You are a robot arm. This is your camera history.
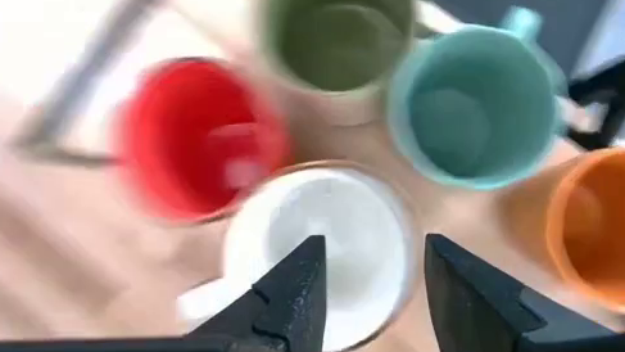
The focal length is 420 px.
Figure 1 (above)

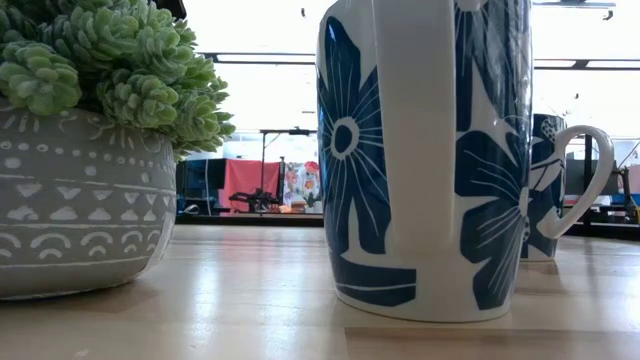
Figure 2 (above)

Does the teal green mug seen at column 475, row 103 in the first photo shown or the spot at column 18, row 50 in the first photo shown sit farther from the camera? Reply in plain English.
Looks like the spot at column 18, row 50 in the first photo shown.

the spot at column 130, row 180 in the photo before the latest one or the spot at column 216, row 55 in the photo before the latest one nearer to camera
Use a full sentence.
The nearer one is the spot at column 130, row 180 in the photo before the latest one.

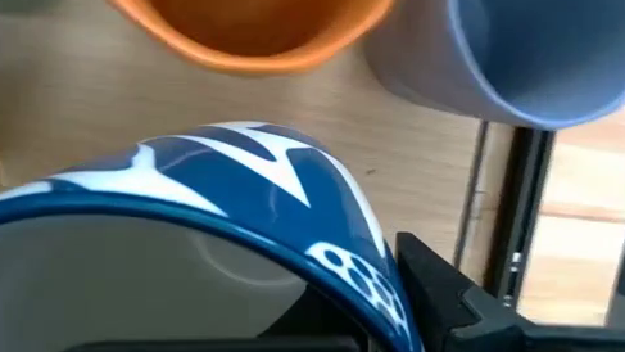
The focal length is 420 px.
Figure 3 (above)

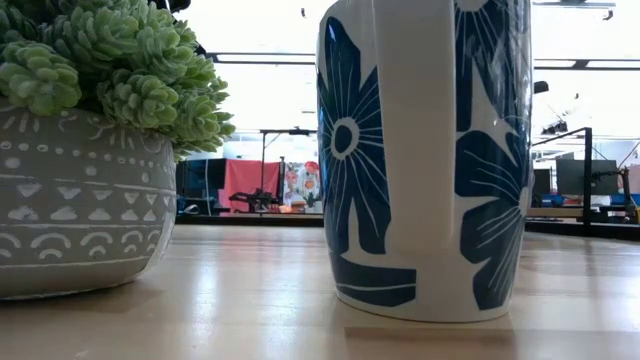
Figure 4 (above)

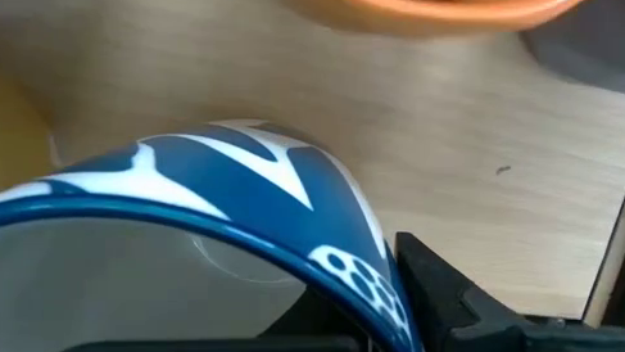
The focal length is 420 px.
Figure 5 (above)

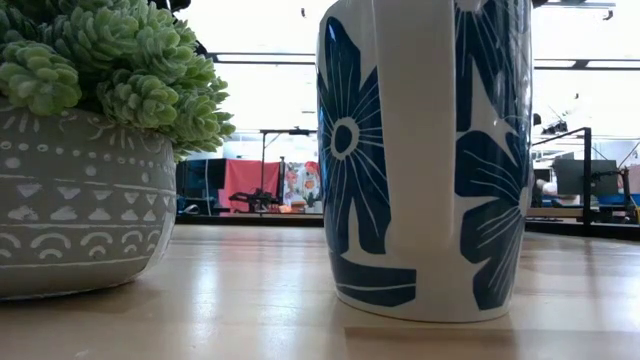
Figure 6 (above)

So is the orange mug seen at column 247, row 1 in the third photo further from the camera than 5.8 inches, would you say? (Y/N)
Y

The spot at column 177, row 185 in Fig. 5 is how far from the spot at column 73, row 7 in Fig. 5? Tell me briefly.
roughly 4.6 inches

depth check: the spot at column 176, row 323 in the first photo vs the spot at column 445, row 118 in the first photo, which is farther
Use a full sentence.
The spot at column 176, row 323 in the first photo sits farther back.

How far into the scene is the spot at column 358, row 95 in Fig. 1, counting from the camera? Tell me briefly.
Roughly 8.9 inches.

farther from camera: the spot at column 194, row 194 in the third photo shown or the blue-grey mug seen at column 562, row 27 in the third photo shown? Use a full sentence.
My answer is the blue-grey mug seen at column 562, row 27 in the third photo shown.

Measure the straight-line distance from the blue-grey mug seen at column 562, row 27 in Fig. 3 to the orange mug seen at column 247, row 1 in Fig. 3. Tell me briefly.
Roughly 5.6 inches in a straight line.

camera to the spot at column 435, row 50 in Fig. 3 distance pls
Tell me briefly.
I'd say 5.4 inches.

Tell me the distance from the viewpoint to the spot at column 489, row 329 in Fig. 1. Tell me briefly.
I'd say 2.6 inches.

